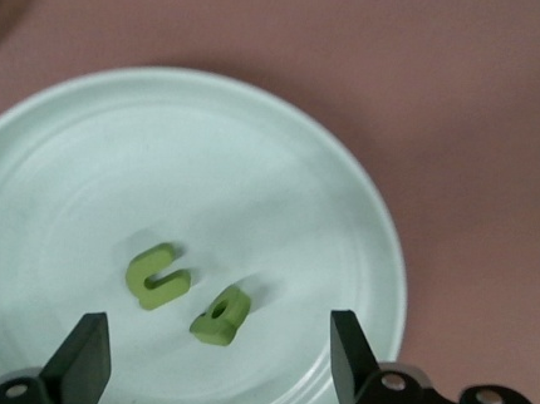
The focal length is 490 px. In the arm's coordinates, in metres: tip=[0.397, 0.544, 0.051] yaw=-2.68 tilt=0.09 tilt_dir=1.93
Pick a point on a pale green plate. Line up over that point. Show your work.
Pale green plate: at (10, 223)
Spot straight below the gripper: (228, 260)
Offset right in the picture ~ -0.093 m
Offset up in the picture ~ 0.019 m
Picture right, in the arm's axes = (cos(yaw), sin(yaw)) = (cos(-2.68), sin(-2.68)) = (-0.895, -0.445)
Picture up, in the arm's axes = (-sin(yaw), cos(yaw)) = (0.445, -0.895)
Move = offset right * picture right + offset up * picture up = -0.093 * (-0.895, -0.445) + 0.019 * (0.445, -0.895) = (0.092, 0.024) m
Target = tip + move = (0.397, 0.544) + (0.092, 0.024) = (0.489, 0.568) m
Distance to move = sqrt(0.092**2 + 0.024**2) = 0.095 m
Lined up to begin with (within 0.02 m)? 0.095 >= 0.02, so no
